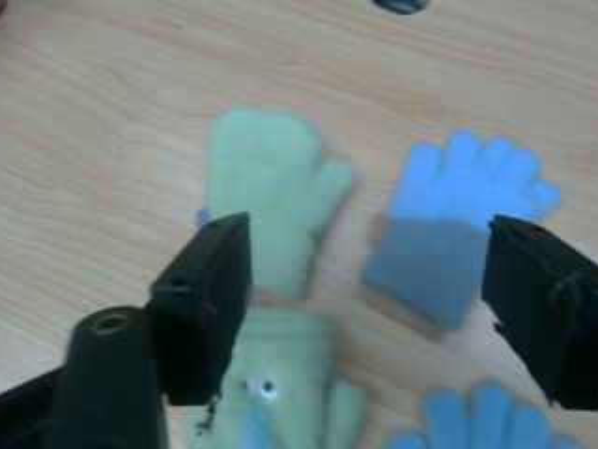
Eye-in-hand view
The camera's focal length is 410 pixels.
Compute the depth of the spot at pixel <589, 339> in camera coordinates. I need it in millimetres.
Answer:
Looks like 62 millimetres.
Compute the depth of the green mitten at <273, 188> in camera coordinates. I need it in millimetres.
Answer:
Looks like 227 millimetres.
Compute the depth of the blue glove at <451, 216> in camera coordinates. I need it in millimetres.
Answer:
Looks like 222 millimetres.
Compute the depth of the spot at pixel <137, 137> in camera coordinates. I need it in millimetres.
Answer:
Looks like 275 millimetres.
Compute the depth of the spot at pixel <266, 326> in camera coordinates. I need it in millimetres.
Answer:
Looks like 191 millimetres.
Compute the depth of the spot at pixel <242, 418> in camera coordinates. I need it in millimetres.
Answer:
Looks like 174 millimetres.
